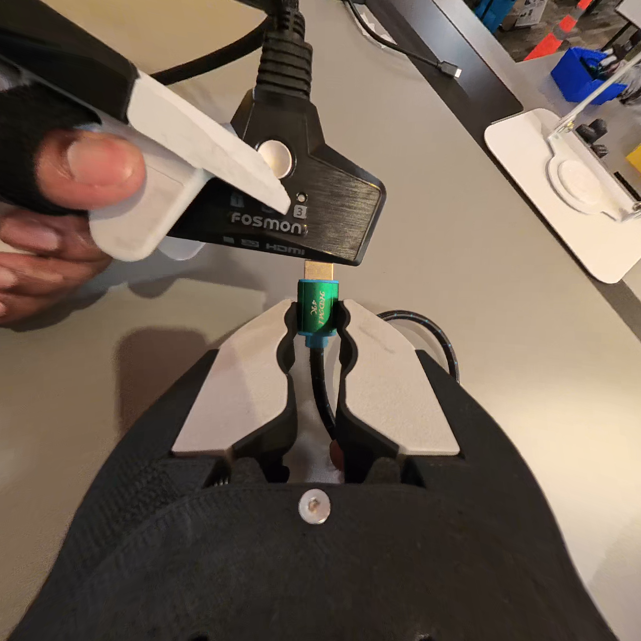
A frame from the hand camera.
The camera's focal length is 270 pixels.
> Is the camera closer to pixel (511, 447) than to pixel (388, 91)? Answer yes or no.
Yes
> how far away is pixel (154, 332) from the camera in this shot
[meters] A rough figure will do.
0.17
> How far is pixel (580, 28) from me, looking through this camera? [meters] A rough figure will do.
3.45
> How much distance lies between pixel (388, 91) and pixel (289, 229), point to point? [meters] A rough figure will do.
0.30
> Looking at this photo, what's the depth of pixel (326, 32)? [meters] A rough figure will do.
0.30
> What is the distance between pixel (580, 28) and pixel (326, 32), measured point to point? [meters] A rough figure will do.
5.72
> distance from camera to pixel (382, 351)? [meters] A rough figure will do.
0.09
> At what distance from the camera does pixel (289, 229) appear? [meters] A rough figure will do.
0.12
